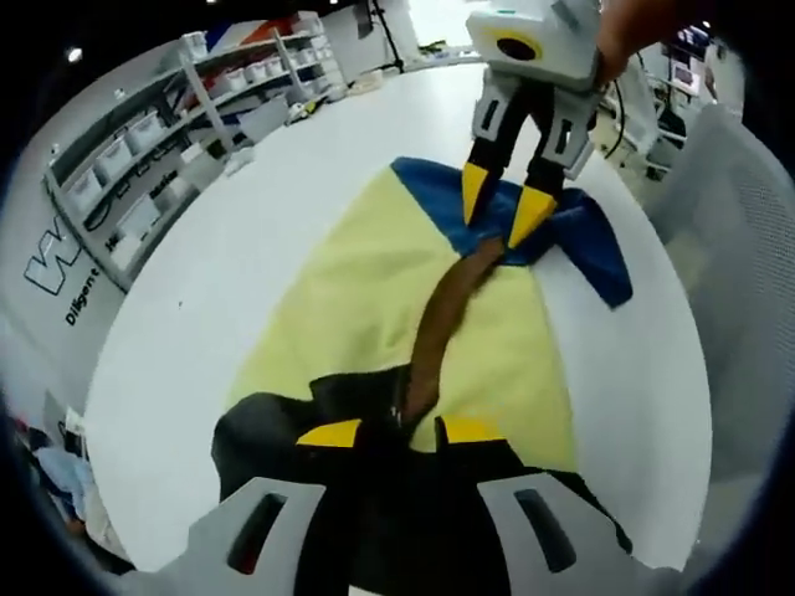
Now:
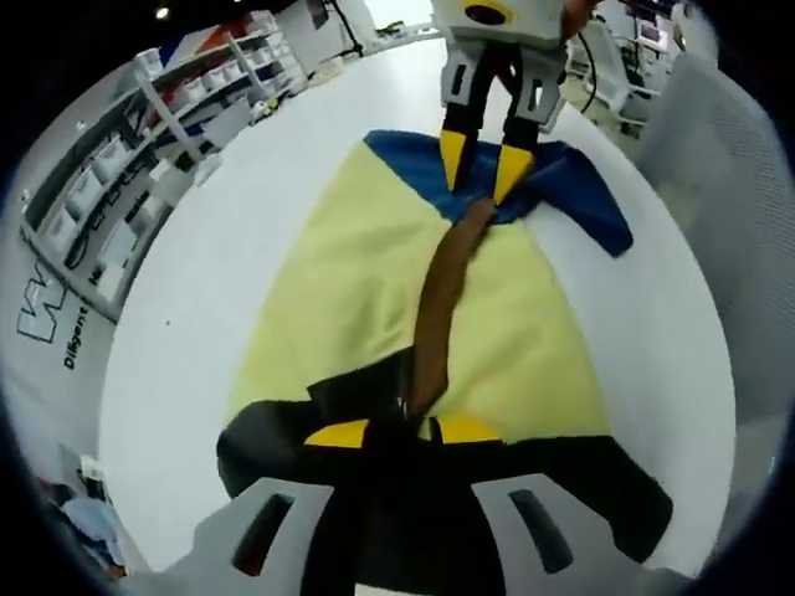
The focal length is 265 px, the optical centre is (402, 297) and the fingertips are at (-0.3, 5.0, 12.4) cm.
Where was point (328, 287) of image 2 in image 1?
[339, 301]
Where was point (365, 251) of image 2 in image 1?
[378, 270]
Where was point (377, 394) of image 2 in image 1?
[374, 402]
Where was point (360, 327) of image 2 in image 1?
[363, 340]
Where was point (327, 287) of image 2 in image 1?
[338, 300]
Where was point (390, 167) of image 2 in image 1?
[412, 194]
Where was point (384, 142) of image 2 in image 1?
[409, 169]
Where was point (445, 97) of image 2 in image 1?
[475, 130]
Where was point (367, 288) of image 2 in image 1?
[374, 305]
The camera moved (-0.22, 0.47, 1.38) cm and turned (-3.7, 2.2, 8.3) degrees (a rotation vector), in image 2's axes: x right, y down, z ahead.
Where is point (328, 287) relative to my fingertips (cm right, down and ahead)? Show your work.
In image 1: (339, 301)
Lens distortion: small
Without the rotation = (339, 301) rotated by (3.7, -2.2, -8.3) degrees = (328, 294)
Shift in y = 294 - 287 = 7 px, too small to triangulate
Depth ≈ 17.3 cm
Right of the camera ≈ -5.0 cm
Down from the camera ≈ -0.7 cm
Offset = (right, down, depth) - fingertips = (-5.0, -0.7, 17.3) - (-0.3, 5.0, 12.4) = (-4.7, -5.7, 4.9) cm
Between the fingers? no
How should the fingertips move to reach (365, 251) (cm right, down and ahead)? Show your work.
In image 1: (378, 270)
Lens distortion: small
Without the rotation = (378, 270) rotated by (3.7, -2.2, -8.3) degrees = (363, 257)
Shift in y = 257 - 251 = 6 px, too small to triangulate
Depth ≈ 18.0 cm
Right of the camera = (x - centre x) × depth / focal length = (365 - 402) × 18.0 / 265 = -2.5 cm
Down from the camera = (y - centre y) × depth / focal length = (251 - 297) × 18.0 / 265 = -3.1 cm
Offset = (right, down, depth) - fingertips = (-2.5, -3.1, 18.0) - (-0.3, 5.0, 12.4) = (-2.2, -8.1, 5.6) cm
Between the fingers? no
